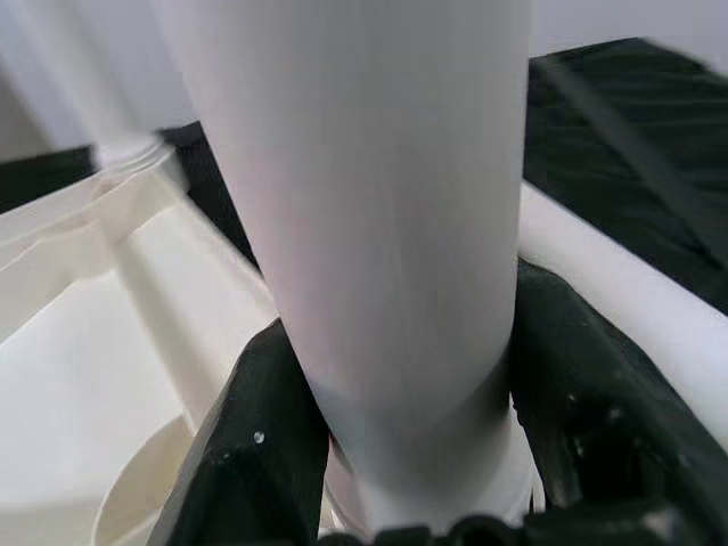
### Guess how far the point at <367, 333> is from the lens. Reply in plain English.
From the lens, the point at <367, 333> is about 5.7 centimeters away.

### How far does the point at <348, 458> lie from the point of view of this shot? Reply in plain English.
In camera coordinates, the point at <348, 458> has a depth of 7.7 centimeters.

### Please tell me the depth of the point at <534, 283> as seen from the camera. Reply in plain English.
As far as I can tell, the point at <534, 283> is 7.4 centimeters from the camera.

